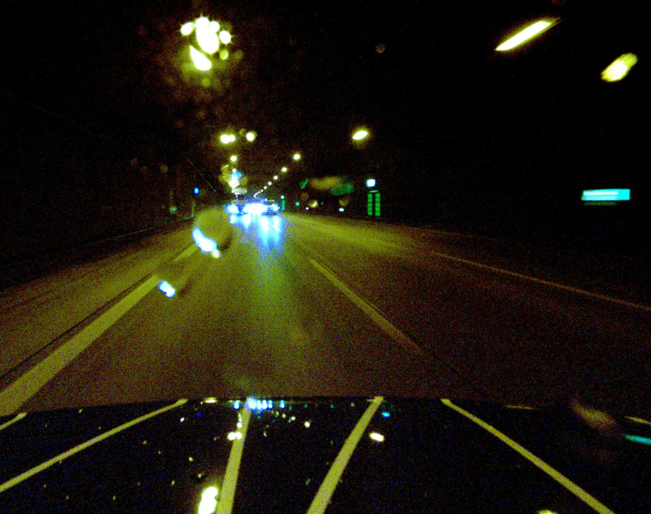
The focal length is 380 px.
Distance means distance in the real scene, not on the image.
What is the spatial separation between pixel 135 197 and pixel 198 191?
2385 centimetres

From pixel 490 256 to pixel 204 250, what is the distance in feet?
28.9

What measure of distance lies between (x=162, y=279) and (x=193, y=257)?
3.43 meters

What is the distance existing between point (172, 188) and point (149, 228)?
24.6 ft

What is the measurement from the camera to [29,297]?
6.42 meters

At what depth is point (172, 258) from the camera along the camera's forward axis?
11.3m

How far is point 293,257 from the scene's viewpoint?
11.4 m

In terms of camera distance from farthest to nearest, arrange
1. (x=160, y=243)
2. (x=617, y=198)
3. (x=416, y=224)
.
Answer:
(x=416, y=224), (x=160, y=243), (x=617, y=198)

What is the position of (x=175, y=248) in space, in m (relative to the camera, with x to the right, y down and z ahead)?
(-5.63, -0.23, 13.58)

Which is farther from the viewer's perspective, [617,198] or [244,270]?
[617,198]

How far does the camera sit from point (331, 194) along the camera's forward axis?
4626cm

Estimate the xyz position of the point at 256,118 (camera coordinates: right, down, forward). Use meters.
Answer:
(-2.73, -5.48, 14.44)

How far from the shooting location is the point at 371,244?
1469 centimetres

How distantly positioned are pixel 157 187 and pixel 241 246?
11.4 metres

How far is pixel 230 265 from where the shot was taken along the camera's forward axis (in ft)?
32.6

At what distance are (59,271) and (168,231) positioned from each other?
13151 mm

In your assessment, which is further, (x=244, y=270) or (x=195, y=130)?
(x=195, y=130)

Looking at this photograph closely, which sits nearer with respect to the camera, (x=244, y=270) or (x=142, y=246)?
(x=244, y=270)

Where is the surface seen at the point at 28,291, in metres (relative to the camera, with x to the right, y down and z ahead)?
(-5.94, 0.77, 6.80)

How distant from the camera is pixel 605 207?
12.6 m

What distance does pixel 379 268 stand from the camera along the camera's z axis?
31.9 feet

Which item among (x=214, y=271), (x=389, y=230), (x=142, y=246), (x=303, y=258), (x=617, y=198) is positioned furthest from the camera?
(x=389, y=230)

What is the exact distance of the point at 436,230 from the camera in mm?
20380
